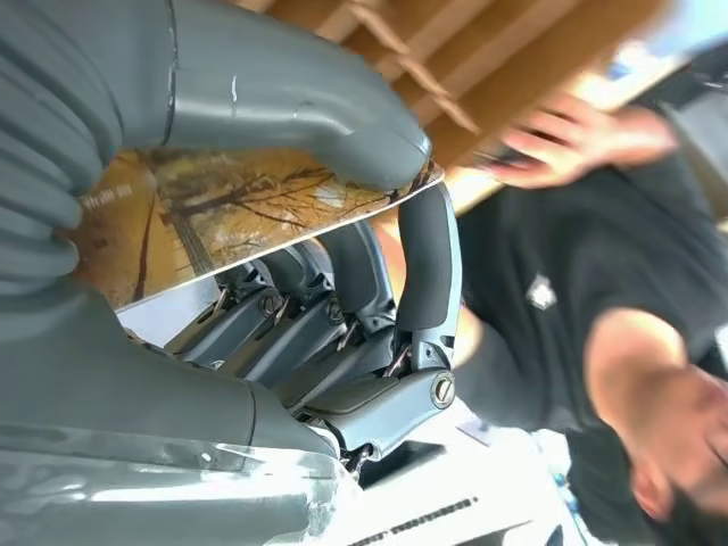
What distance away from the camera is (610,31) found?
0.17 metres

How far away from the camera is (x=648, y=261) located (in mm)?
555

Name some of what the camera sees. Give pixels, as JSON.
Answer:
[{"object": "card", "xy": [224, 216]}]

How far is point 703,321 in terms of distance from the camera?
21.24 inches

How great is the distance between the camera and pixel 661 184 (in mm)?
570
